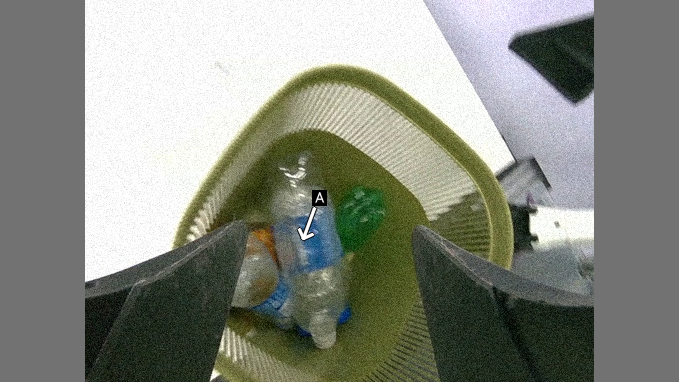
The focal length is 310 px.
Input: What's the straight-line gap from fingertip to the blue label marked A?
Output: The fingertips are 8.7 inches from the blue label marked A.
